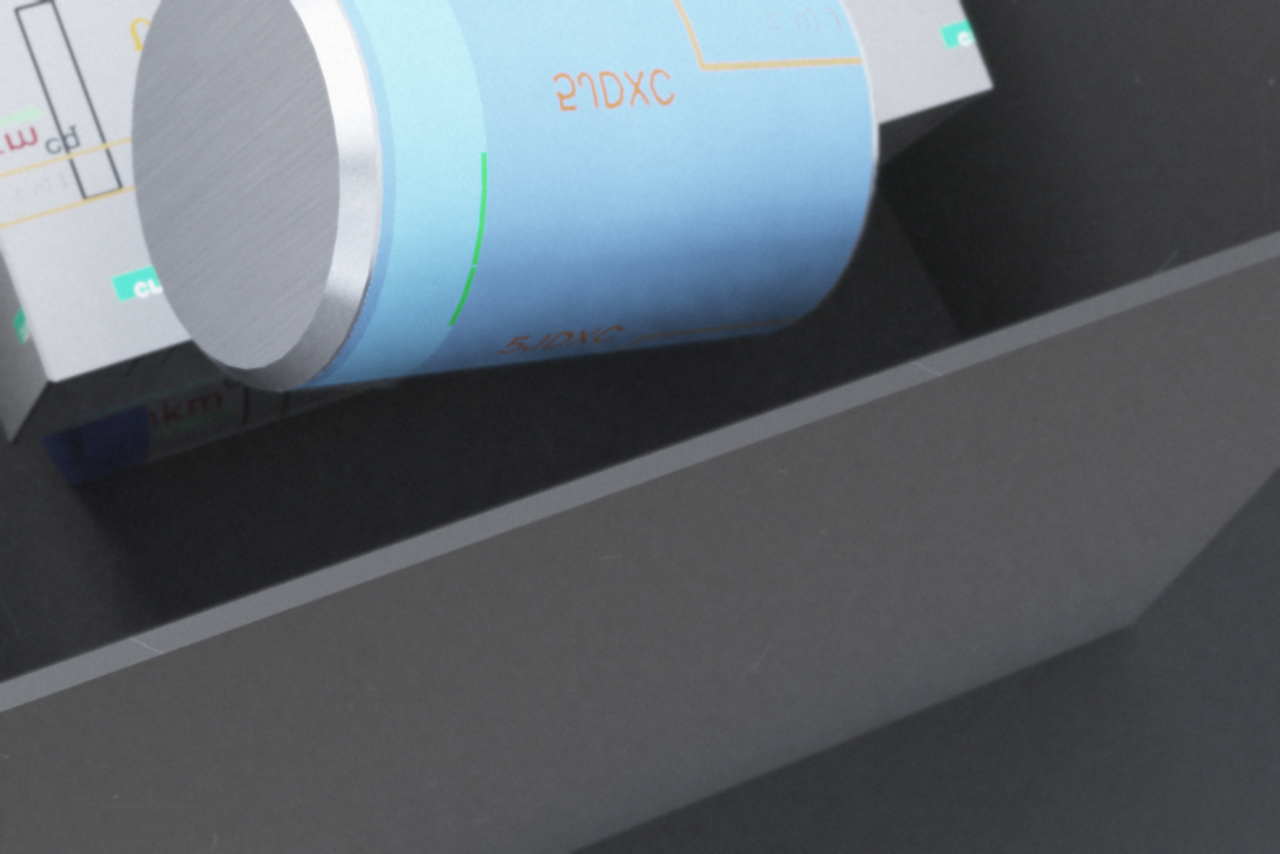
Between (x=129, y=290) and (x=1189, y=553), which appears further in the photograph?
(x=1189, y=553)

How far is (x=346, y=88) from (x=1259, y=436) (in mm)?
240

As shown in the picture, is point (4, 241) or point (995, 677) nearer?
point (4, 241)

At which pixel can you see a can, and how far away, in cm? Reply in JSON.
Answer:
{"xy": [494, 176], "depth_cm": 44.3}

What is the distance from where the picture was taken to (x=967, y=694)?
2.232ft

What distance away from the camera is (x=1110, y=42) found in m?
0.620

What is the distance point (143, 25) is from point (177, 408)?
114 millimetres

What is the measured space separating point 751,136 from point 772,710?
0.569ft

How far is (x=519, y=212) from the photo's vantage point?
448 millimetres

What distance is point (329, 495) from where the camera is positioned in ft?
2.184

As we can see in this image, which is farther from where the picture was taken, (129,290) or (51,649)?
(51,649)

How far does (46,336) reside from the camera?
1.679 ft

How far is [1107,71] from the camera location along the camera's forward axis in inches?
24.59

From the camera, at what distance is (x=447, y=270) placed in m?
0.444

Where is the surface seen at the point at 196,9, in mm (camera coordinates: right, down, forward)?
(-71, -67, 459)

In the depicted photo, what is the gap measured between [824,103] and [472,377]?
22.0 centimetres

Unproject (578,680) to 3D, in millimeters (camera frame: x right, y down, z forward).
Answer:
(-11, 46, 520)

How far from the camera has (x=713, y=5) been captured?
0.476 meters
